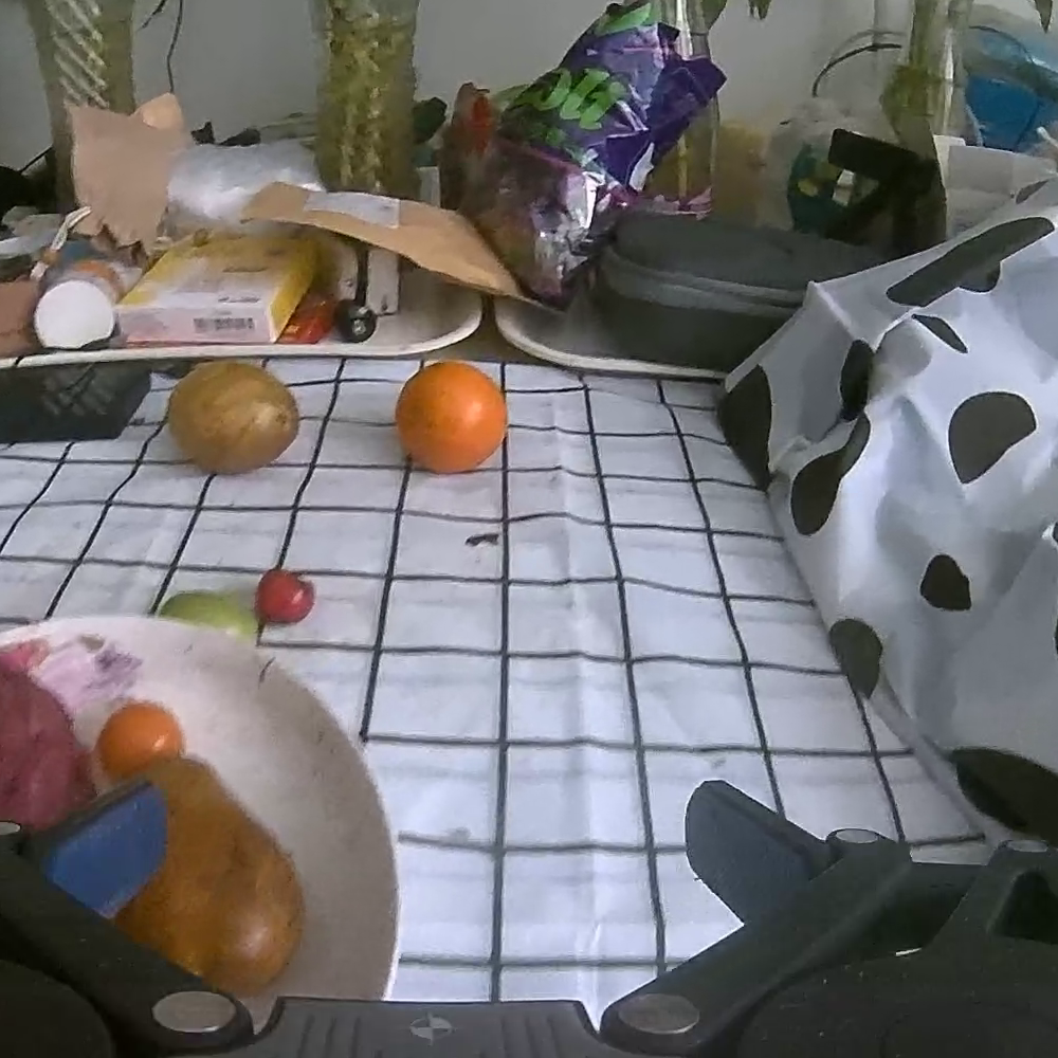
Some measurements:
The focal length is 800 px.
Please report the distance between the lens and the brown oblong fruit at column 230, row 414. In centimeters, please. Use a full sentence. The camera is separated from the brown oblong fruit at column 230, row 414 by 34.5 centimeters.
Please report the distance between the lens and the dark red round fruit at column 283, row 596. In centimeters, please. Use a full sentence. The camera is separated from the dark red round fruit at column 283, row 596 by 29.6 centimeters.
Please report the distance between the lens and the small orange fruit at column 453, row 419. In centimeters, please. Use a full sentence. The camera is separated from the small orange fruit at column 453, row 419 by 34.9 centimeters.
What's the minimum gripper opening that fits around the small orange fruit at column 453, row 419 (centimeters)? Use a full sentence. Measured across, the small orange fruit at column 453, row 419 comes to 5.1 centimeters.
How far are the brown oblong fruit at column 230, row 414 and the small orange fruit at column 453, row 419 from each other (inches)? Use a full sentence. Measured point to point, the brown oblong fruit at column 230, row 414 and the small orange fruit at column 453, row 419 are 4.0 inches apart.
